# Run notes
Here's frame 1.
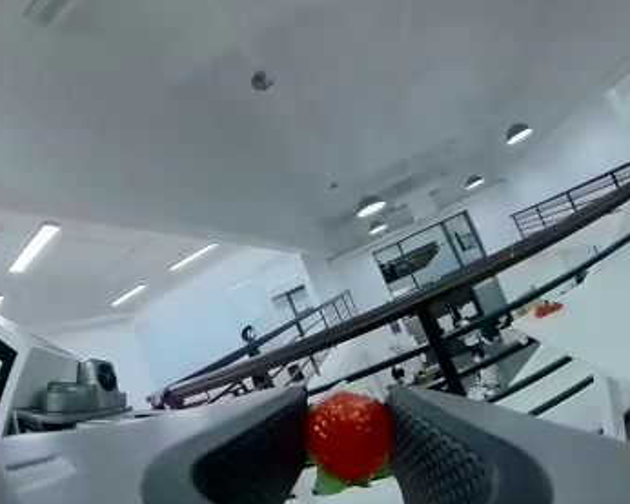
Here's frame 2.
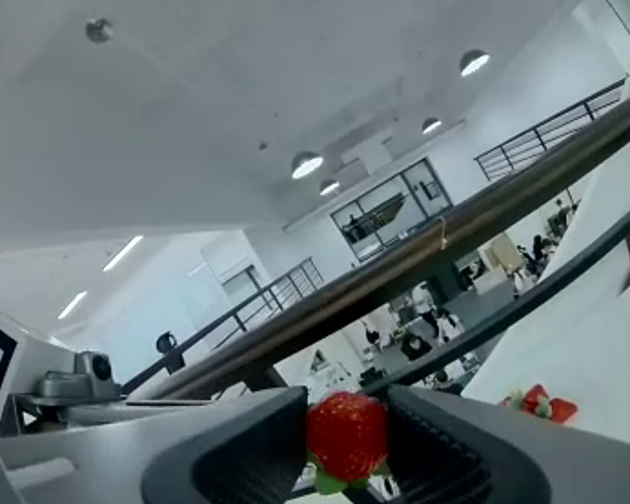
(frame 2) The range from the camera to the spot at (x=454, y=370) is 3.92 metres.
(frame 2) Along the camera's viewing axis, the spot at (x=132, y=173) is 2.59 metres out.
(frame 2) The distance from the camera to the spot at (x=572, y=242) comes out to 1.72 metres.
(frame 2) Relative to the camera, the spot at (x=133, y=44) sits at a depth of 1.74 metres.
